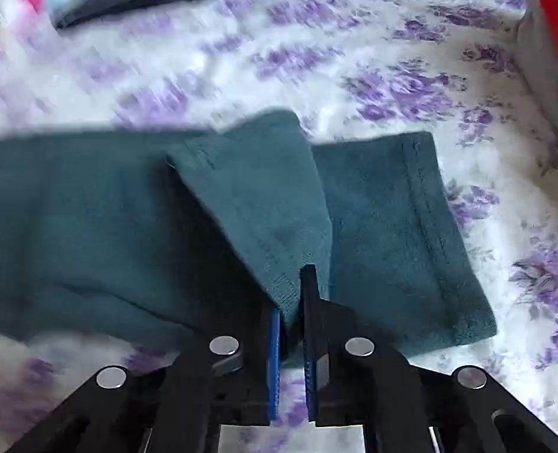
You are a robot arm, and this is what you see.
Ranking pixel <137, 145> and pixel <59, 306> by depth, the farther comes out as pixel <137, 145>.
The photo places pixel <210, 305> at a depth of 12.8cm.
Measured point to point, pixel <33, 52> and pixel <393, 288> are 50.7cm apart.
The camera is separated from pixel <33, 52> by 36.3cm.
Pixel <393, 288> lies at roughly 12.4cm from the camera.
